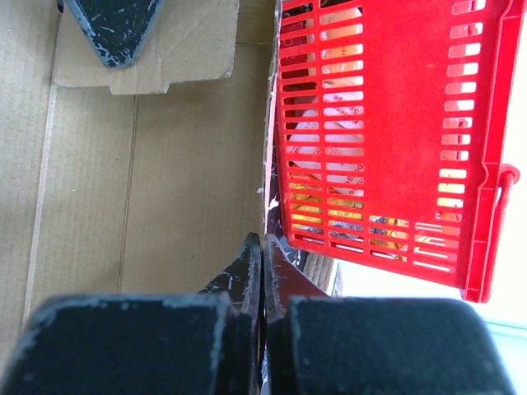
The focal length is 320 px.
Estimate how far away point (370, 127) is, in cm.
33.7
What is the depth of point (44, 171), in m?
0.147
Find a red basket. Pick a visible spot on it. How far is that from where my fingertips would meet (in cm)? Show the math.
Where the fingertips would meet: pixel (262, 243), depth ≈ 14.9 cm
Red basket: pixel (394, 88), depth ≈ 31.4 cm
Forward = object depth - fingertip depth = 31.4 - 14.9 = 16.5 cm
Right of the fingertips ≈ 12.6 cm
Down from the fingertips ≈ -13.0 cm
Distance = sqrt(forward^2 + right^2 + down^2) = sqrt(16.5^2 + 12.6^2 + (-13.0)^2) = 24.5 cm
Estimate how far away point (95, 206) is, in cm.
17.1
